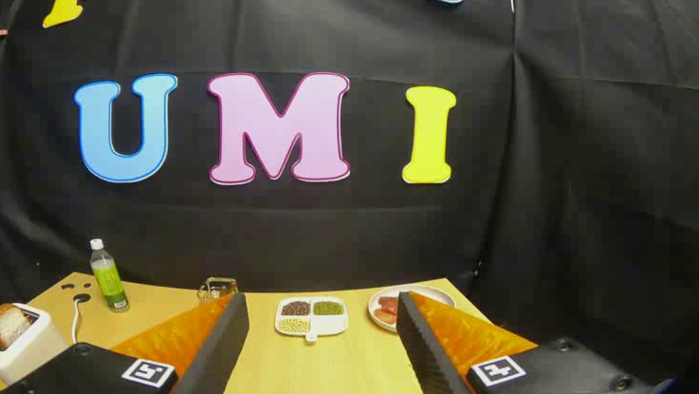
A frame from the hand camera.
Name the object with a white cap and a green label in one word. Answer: Bottle
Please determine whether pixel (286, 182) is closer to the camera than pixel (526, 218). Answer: yes
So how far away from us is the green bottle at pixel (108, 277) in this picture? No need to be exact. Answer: 519 millimeters
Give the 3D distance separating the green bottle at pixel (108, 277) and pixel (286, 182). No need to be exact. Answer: 521 millimeters
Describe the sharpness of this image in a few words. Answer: Slightly soft and grainy.
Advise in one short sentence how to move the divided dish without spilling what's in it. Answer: Keep it level and move it slowly.
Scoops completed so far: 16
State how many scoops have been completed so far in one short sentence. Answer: So far, 16 scoops have been completed.
